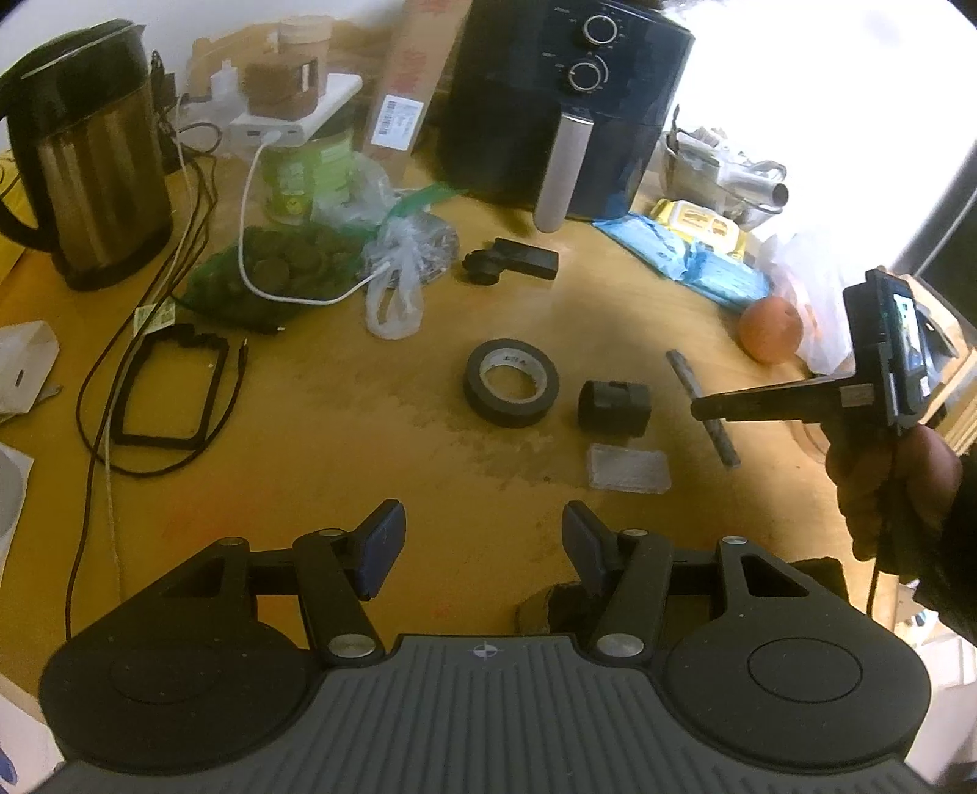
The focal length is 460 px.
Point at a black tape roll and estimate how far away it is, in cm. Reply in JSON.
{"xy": [507, 411], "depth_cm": 32.7}
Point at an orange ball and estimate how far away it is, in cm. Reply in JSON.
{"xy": [771, 329], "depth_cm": 41.7}
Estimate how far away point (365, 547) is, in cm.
10.3
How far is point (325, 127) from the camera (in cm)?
34.8
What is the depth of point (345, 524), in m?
0.275
